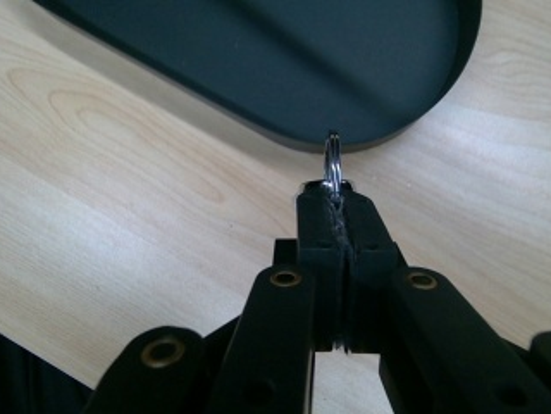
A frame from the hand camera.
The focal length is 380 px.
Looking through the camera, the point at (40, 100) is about 23.7 cm away.
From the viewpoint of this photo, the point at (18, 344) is 23.3 cm away.
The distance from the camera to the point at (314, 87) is 21.9 cm.
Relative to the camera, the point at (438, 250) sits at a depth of 21.0 cm.
